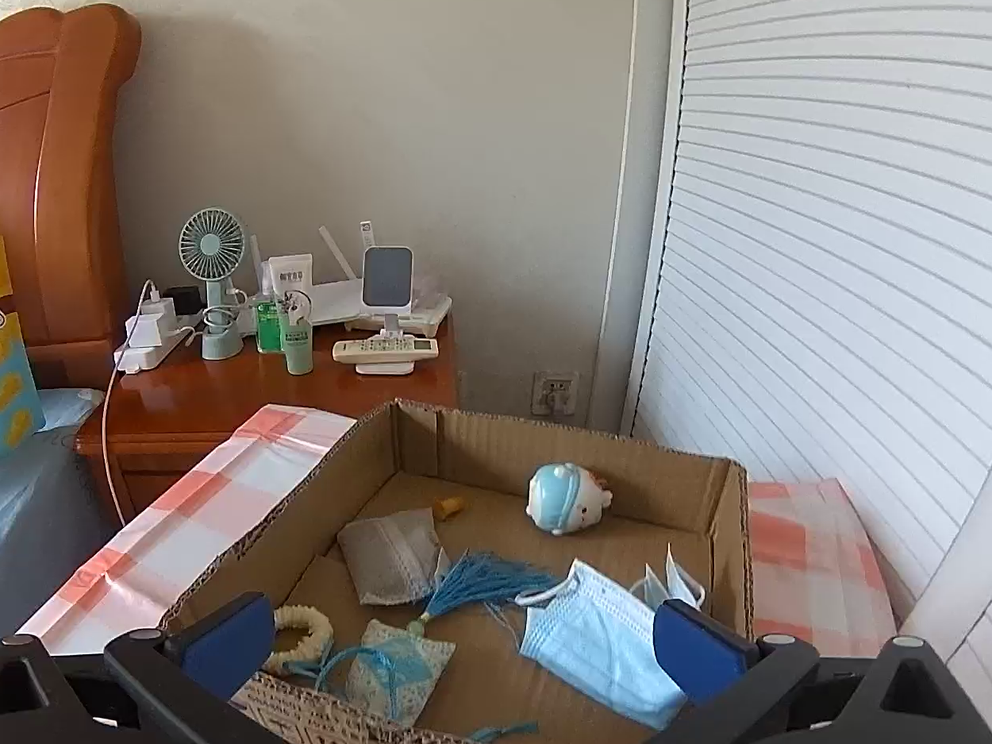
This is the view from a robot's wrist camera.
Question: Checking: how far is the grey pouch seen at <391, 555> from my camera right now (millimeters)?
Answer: around 340 mm

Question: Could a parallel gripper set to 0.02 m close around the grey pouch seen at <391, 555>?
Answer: no

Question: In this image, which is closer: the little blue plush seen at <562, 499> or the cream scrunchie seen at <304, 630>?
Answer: the cream scrunchie

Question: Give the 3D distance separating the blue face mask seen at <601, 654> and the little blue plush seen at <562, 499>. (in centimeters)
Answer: around 12.1 cm

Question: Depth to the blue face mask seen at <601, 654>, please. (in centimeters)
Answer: around 27.4 cm

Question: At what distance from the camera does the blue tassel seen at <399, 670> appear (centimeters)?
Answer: around 27.4 cm

